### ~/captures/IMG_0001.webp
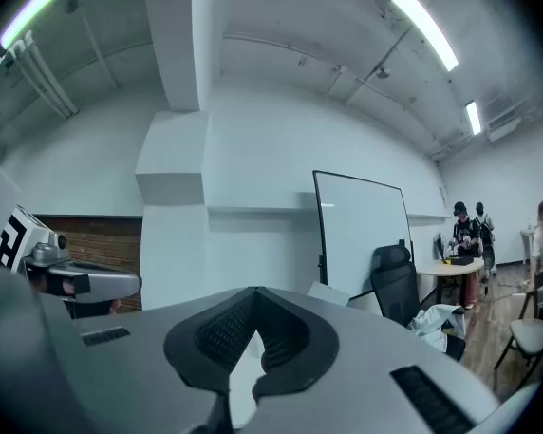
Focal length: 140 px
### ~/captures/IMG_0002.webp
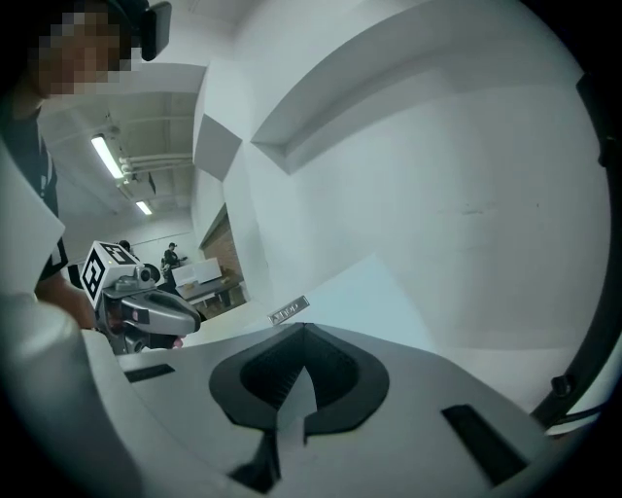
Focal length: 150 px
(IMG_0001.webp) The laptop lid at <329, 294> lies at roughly 69.7 cm from the camera.
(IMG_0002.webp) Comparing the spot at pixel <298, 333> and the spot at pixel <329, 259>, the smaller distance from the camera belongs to the spot at pixel <298, 333>.
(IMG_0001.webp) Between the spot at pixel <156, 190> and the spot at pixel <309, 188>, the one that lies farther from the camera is the spot at pixel <309, 188>.
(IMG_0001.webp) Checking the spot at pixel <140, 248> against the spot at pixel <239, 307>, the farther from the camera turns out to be the spot at pixel <140, 248>.
